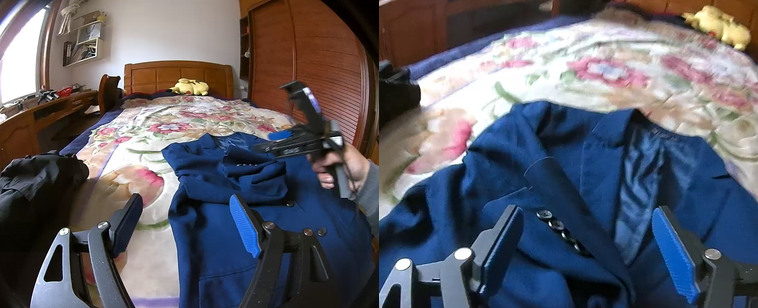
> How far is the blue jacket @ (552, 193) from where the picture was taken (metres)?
0.19
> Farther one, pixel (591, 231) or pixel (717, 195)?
pixel (717, 195)
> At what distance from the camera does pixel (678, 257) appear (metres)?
0.07
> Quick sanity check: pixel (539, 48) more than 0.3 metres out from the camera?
yes
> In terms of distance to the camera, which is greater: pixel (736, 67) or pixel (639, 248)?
pixel (736, 67)
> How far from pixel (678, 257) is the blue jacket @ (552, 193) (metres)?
0.13
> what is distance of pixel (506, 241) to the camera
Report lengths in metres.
0.08
